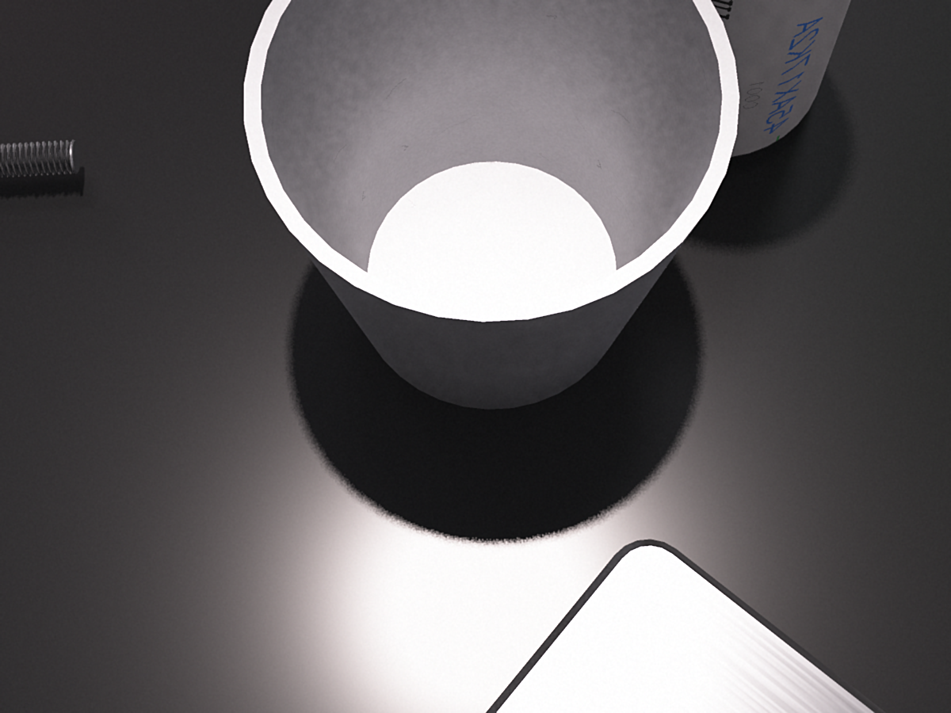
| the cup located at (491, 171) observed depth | 38.8 centimeters |
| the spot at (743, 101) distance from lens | 36.3 centimeters |
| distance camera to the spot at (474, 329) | 29.3 centimeters |
